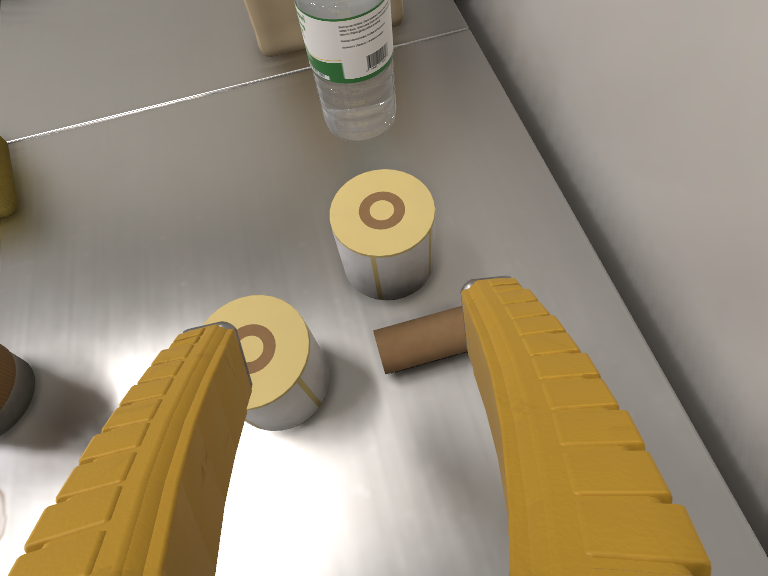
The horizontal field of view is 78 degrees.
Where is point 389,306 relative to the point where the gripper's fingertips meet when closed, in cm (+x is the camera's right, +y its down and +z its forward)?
(1.4, -0.6, 16.5)

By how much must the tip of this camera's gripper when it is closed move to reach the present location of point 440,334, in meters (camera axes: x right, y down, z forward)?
(0.045, 0.010, 0.123)

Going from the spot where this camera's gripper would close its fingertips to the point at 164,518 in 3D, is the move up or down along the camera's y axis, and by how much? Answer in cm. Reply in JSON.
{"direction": "down", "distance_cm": 2.1}

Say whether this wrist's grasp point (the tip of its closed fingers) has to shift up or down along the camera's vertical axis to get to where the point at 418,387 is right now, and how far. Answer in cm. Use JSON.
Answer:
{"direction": "down", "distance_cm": 4.6}

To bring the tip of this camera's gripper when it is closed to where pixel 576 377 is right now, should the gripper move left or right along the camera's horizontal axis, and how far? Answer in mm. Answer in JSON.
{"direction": "right", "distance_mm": 50}

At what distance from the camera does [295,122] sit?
0.421 m

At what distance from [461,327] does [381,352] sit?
2.03 inches

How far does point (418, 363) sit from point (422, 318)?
0.093ft

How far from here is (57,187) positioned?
408mm

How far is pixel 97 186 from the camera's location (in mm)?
405

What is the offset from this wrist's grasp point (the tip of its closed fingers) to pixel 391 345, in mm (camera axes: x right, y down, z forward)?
(15, 17, 122)

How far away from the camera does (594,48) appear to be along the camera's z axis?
30.2 centimetres

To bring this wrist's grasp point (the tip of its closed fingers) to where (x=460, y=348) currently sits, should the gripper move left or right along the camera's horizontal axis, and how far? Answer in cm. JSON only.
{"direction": "right", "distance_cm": 5.8}

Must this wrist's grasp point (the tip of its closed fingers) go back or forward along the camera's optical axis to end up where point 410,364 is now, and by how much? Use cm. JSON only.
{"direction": "forward", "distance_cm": 12.7}

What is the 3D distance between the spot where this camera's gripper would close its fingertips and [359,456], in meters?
0.148

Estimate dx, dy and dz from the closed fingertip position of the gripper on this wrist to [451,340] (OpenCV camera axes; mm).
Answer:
(52, 14, 124)

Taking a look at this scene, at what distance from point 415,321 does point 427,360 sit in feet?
0.083

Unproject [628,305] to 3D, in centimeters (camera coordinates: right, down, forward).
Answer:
(17.8, 1.3, 34.4)

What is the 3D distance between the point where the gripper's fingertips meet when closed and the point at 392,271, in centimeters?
13.4

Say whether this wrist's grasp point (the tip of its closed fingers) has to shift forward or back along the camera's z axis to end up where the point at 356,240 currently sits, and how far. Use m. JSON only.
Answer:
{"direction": "forward", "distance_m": 0.119}
